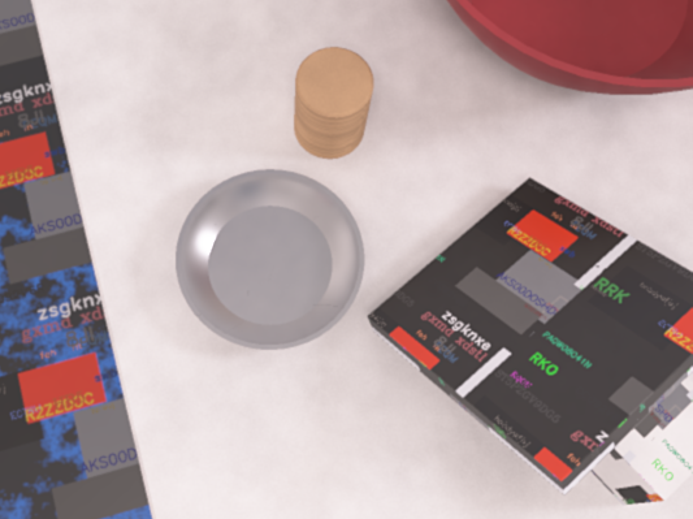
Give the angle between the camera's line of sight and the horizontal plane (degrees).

about 72 deg

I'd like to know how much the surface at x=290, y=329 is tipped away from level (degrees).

about 39 deg

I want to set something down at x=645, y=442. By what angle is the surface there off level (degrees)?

about 0 deg

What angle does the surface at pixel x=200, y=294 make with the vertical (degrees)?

about 48 deg

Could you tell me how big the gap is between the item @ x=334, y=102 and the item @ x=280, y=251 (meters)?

about 0.019 m

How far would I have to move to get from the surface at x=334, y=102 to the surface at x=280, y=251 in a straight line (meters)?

about 0.087 m

